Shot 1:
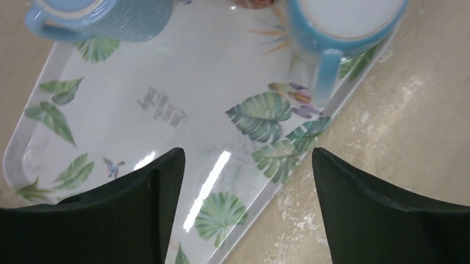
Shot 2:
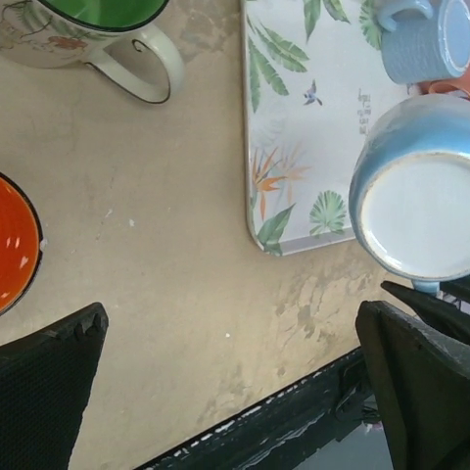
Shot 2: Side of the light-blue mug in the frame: right.
